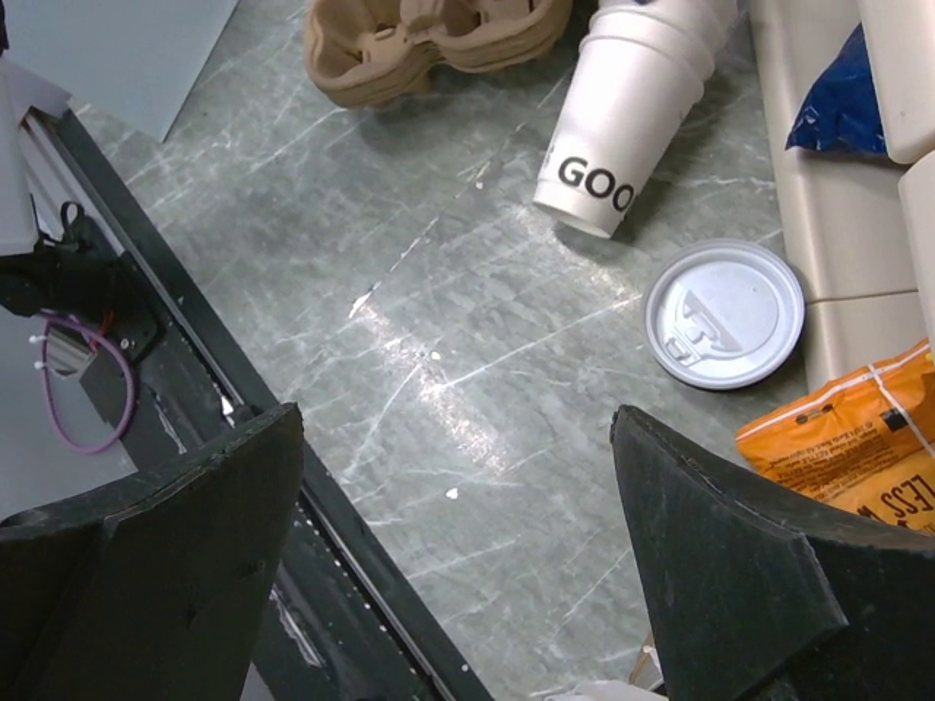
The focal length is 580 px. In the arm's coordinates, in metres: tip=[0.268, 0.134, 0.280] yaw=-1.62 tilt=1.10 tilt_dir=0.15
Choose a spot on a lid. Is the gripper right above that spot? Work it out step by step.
Lid: at (725, 305)
Spot straight below the gripper: (614, 443)
Error right in the image ≈ 0.076 m
Error up in the image ≈ 0.084 m
Image right, in the arm's axes = (cos(yaw), sin(yaw)) = (cos(-1.62), sin(-1.62)) = (-0.049, -0.999)
Image up, in the arm's axes = (-sin(yaw), cos(yaw)) = (0.999, -0.049)
Move = error right × image right + error up × image up = 0.076 × (-0.049, -0.999) + 0.084 × (0.999, -0.049) = (0.080, -0.080) m
Goal = tip + move = (0.268, 0.134) + (0.080, -0.080) = (0.348, 0.054) m
Length of the move = √(0.080² + (-0.080)²) = 0.113 m
Lined up (within 0.02 m)? 0.113 ≥ 0.02, so no
